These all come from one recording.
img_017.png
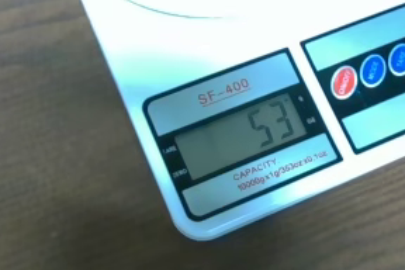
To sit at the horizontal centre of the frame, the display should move left.
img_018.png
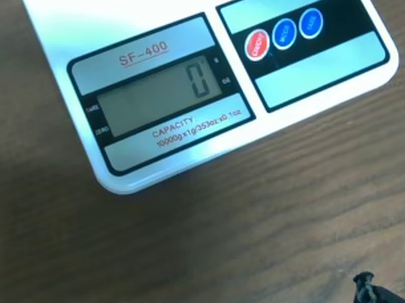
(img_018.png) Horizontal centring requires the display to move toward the right.
